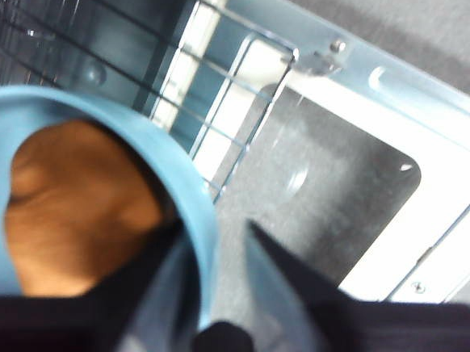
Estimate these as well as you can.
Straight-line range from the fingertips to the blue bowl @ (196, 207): 2.3 centimetres.
